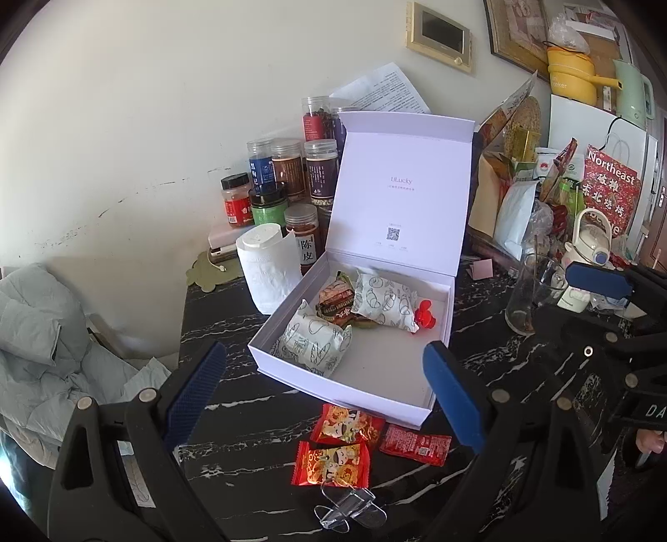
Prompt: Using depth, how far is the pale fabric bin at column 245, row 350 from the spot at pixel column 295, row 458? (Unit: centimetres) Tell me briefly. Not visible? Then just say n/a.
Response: n/a

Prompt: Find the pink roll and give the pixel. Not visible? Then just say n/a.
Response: n/a

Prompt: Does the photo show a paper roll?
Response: yes

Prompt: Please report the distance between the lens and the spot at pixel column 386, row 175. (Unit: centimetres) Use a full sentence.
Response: The estimated depth of the spot at pixel column 386, row 175 from the camera is 39.7 centimetres.

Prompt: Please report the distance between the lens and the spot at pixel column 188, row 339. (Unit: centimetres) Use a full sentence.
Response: The range from the camera to the spot at pixel column 188, row 339 is 37.2 centimetres.

